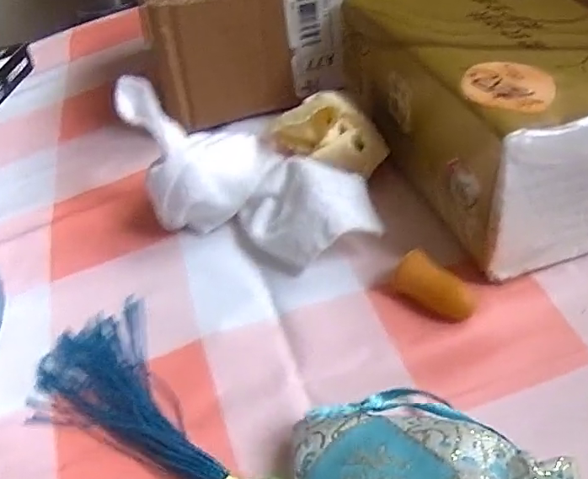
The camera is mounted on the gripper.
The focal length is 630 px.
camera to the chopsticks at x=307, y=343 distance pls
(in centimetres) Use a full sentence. I can't spot any chopsticks.
Does this frame include the orange earplug? Yes
Depth reading at the white cloth at x=248, y=182? (in centimetres) Use a full sentence. The camera sees the white cloth at x=248, y=182 at a depth of 22.5 cm.
Where in the image do you see a tassel, and how far from the camera (in centimetres)? x=121, y=393, 18.9 cm
